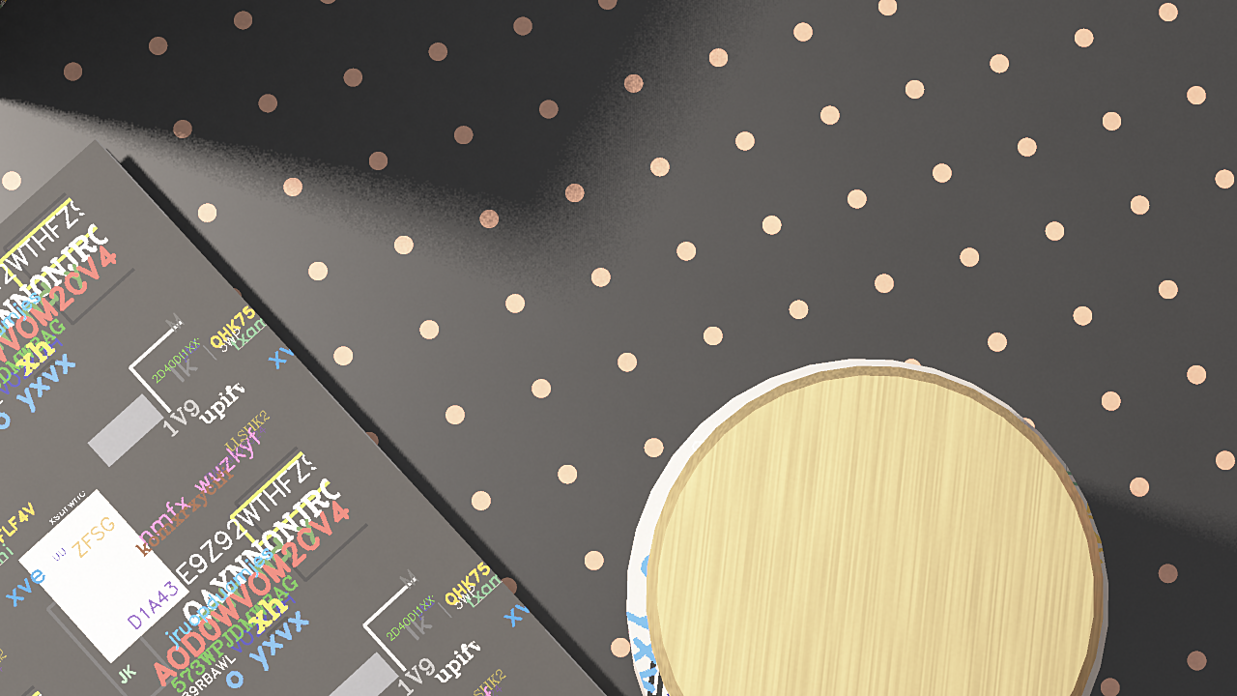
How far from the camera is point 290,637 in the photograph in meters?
0.667

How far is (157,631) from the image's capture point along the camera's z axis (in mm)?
667

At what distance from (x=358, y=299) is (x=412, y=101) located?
0.149 ft

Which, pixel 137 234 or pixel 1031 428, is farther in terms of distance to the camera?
pixel 137 234

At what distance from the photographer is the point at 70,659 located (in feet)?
2.186

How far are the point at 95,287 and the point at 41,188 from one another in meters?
0.025

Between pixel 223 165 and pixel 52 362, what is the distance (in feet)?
0.189

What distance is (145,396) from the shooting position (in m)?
0.674

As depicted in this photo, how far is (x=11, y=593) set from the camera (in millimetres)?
668

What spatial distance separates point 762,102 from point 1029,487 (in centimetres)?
16.1

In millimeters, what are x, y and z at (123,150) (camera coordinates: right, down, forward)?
(-109, -43, 692)

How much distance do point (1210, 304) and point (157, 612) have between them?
9.33 inches

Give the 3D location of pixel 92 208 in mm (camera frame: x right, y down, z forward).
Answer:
(-114, -30, 679)

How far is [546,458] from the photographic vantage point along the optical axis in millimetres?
682

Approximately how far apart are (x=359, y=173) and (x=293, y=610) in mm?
98

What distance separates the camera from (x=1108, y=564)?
26.70 inches

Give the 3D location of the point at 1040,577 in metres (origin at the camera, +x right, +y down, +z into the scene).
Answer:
(0.075, 0.041, 0.556)

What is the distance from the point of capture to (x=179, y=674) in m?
0.666

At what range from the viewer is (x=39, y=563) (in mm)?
669

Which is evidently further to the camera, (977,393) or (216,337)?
(216,337)

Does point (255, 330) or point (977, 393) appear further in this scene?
point (255, 330)
